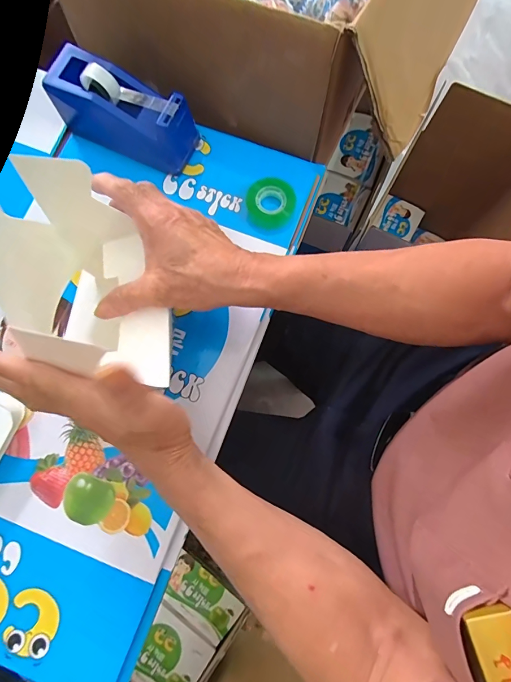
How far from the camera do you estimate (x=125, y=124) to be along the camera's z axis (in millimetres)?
399

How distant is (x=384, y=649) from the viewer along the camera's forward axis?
258mm

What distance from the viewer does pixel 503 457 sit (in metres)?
0.227

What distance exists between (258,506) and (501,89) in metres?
1.579

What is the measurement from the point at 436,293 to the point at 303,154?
26.1cm

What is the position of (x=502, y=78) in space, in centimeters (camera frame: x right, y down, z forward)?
(81.7, -86.5, 123.6)

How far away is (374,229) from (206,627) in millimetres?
662

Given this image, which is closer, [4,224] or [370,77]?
[4,224]

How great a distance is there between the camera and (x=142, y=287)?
302mm

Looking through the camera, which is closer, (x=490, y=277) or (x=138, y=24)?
(x=490, y=277)

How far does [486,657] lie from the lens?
16.3 centimetres

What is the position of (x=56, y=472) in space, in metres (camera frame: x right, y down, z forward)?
(-0.200, 0.132, 0.375)

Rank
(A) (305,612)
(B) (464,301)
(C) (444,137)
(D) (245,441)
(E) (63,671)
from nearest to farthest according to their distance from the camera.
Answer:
(A) (305,612) < (B) (464,301) < (E) (63,671) < (D) (245,441) < (C) (444,137)

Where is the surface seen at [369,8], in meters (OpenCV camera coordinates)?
(0.100, -0.291, 0.327)

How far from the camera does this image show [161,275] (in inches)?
11.59

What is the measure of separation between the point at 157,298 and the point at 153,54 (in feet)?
1.002

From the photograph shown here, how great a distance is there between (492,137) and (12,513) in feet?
3.135

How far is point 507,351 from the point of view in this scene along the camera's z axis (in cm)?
23.9

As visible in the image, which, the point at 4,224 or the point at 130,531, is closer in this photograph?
the point at 4,224

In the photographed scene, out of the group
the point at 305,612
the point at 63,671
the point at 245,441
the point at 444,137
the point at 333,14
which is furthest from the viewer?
the point at 444,137

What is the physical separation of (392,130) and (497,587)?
0.434 m

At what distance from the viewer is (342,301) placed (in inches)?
11.83

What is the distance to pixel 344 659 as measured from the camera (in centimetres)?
24.9
